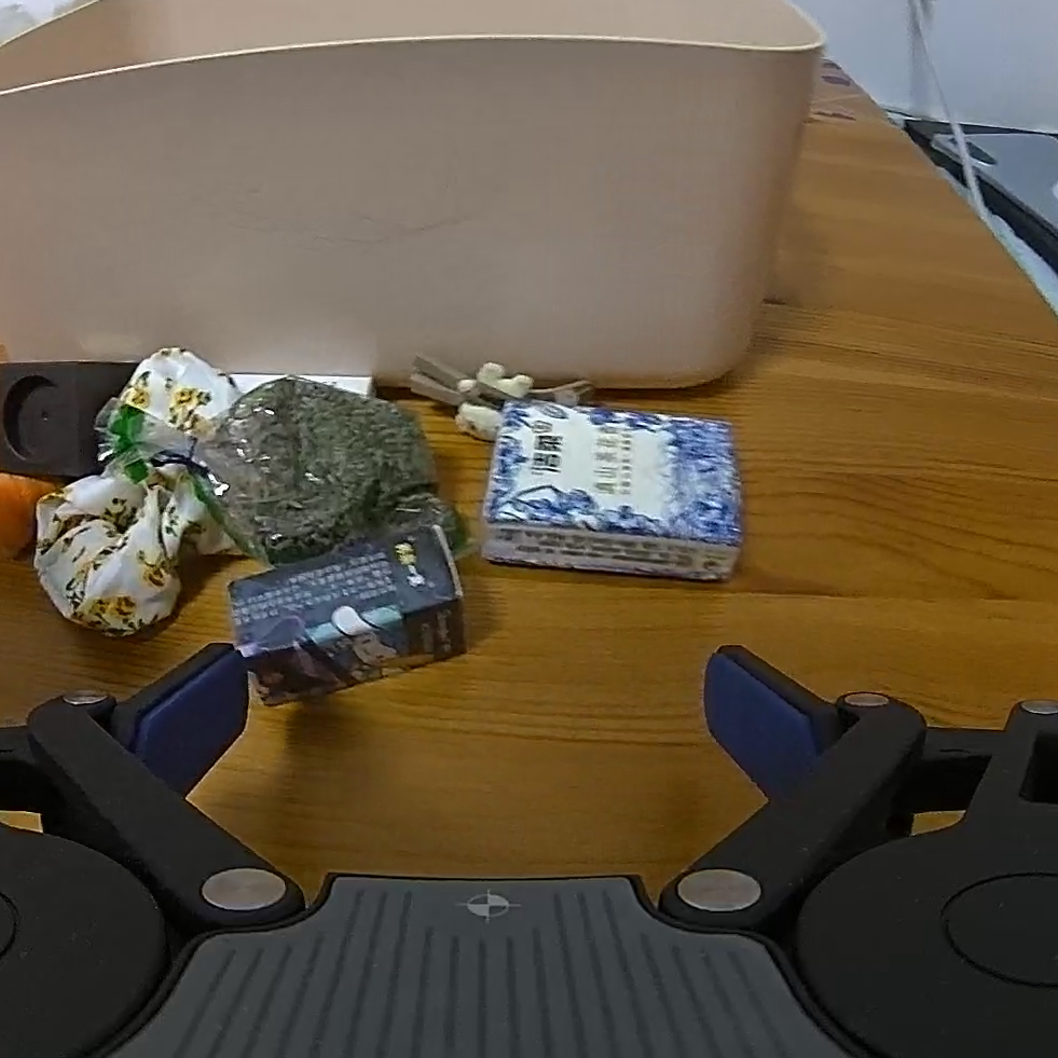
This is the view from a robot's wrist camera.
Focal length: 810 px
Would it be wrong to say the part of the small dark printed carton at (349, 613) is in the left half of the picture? No.
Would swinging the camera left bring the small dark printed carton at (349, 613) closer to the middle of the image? Yes.
